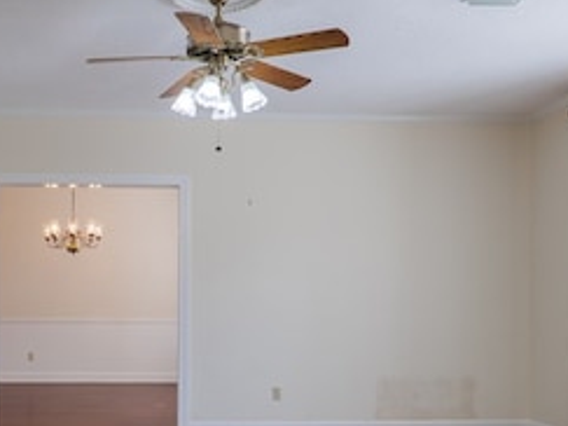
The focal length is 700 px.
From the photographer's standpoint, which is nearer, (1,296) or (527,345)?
(527,345)

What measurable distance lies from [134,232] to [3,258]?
1916mm

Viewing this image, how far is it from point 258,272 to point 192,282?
1.85ft

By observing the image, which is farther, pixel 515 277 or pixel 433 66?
pixel 515 277

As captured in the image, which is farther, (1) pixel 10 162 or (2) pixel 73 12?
(1) pixel 10 162

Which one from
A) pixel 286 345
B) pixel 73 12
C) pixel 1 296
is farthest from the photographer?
pixel 1 296

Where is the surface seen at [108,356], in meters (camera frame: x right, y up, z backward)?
(-2.49, -2.04, -9.46)

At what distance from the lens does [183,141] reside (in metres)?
5.90

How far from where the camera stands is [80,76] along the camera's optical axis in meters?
4.76

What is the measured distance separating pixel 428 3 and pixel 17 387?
711 cm

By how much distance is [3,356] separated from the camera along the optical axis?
29.9 ft

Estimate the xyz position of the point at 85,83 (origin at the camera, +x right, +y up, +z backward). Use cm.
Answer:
(-143, 92, -492)

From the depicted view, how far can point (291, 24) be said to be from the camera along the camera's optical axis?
4.06 m

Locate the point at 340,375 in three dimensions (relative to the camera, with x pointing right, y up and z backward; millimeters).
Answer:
(451, -1394, -5989)

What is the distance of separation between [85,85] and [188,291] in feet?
6.13

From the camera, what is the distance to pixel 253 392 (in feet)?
19.0

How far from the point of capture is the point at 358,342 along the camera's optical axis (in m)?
6.07

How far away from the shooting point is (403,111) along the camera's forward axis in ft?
20.3

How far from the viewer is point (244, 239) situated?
19.5ft

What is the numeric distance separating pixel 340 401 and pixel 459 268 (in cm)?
154

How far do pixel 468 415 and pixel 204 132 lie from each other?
10.8 feet

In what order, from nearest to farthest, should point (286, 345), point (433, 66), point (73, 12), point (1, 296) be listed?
point (73, 12) < point (433, 66) < point (286, 345) < point (1, 296)

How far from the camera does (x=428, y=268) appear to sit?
20.6 ft
